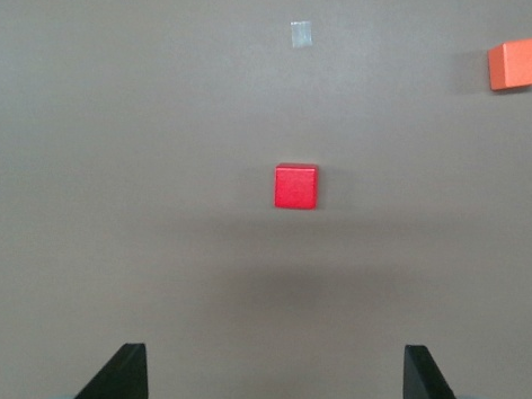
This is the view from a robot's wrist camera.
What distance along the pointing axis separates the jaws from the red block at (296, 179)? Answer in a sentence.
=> Moving straight along its axis, the tool tip reaches the level of the red block at (296, 179) after 358 millimeters.
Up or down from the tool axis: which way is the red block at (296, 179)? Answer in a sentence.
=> For pointing at the red block at (296, 179), the required vertical shift in the tool frame is up.
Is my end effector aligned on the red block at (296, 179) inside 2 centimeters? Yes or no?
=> no
